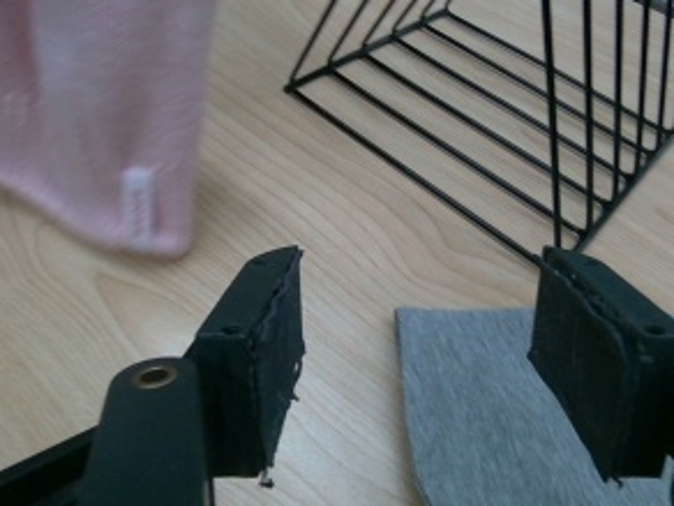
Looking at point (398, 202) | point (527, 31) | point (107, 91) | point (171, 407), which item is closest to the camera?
point (171, 407)

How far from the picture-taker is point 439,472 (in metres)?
0.169

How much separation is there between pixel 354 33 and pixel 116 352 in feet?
0.860

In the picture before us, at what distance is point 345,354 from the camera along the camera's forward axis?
20.5 cm

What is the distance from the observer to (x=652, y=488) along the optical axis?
0.572 feet

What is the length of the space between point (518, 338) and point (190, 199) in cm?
15.3

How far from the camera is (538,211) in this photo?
0.850 ft

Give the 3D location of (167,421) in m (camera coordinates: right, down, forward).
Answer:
(-0.020, 0.020, 0.061)

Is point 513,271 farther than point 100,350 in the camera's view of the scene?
Yes

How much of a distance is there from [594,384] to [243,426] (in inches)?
2.13

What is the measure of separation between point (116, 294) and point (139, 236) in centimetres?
2.6

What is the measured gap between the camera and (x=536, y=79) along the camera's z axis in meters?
0.334

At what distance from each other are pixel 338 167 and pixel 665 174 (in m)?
0.196

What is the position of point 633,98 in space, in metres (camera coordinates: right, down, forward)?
(0.205, -0.107, 0.329)

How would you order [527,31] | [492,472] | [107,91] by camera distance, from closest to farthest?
[492,472] < [107,91] < [527,31]

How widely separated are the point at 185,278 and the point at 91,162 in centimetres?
6.1

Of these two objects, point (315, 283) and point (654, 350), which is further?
point (315, 283)

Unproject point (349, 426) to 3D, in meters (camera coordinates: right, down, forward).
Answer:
(0.005, 0.065, 0.188)

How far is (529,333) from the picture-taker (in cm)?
20.9

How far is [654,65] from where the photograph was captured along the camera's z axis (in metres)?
0.357

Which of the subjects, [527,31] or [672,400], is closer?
[672,400]

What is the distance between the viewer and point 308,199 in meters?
0.255

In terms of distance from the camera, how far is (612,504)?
17.0 cm
